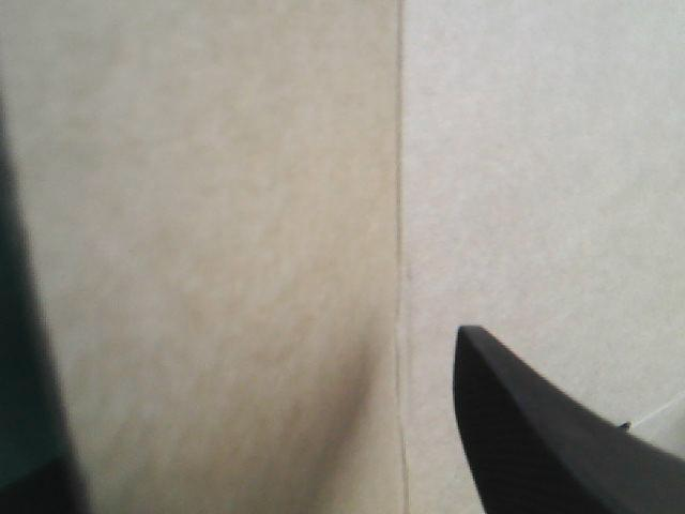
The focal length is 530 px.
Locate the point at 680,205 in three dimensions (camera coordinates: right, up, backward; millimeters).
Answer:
(133, 10, -208)

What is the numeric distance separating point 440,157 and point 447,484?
11.7 cm

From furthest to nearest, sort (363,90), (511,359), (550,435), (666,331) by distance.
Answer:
(666,331)
(363,90)
(511,359)
(550,435)

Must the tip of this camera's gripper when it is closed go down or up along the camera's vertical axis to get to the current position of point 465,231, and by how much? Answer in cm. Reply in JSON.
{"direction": "up", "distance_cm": 3.1}

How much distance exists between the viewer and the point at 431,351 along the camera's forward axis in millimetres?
169

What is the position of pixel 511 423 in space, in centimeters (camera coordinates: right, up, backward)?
(2.8, -3.1, -8.6)

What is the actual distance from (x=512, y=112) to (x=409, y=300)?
0.210 feet

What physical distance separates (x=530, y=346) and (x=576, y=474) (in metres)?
0.132

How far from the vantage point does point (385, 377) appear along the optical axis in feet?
0.524

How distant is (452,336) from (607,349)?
8.1cm

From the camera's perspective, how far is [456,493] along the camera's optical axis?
192mm

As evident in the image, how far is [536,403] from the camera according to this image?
0.084 metres

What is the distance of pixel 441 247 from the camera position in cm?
16.0

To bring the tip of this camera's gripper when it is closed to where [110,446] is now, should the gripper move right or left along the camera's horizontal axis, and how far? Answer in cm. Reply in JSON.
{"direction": "left", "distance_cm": 3.4}

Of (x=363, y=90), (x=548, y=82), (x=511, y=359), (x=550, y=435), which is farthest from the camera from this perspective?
(x=548, y=82)

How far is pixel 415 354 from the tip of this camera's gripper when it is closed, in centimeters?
5.2

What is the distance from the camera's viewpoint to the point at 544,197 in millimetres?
174

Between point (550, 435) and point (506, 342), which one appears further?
point (506, 342)

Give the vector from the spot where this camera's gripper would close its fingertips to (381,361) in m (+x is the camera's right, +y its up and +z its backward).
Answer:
(0.011, -0.007, -0.036)

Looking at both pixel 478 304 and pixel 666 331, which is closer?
pixel 478 304

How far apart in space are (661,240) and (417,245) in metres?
0.115

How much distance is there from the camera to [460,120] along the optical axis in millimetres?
152

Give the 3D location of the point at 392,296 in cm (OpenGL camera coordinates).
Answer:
(1.5, -1.9, -15.2)

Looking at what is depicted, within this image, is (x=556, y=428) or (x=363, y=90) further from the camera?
(x=363, y=90)

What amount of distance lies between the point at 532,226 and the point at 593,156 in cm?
3.2

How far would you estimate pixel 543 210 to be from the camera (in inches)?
6.91

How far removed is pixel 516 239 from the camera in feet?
0.570
